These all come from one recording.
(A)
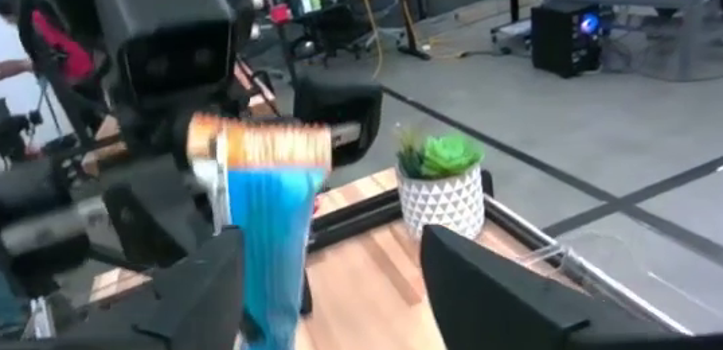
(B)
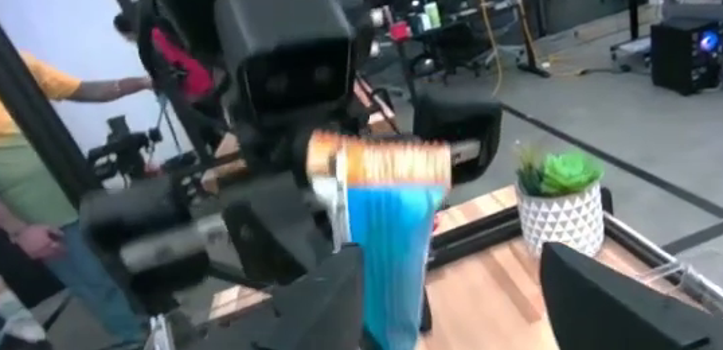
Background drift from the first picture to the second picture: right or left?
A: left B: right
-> B
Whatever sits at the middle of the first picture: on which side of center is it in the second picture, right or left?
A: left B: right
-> B
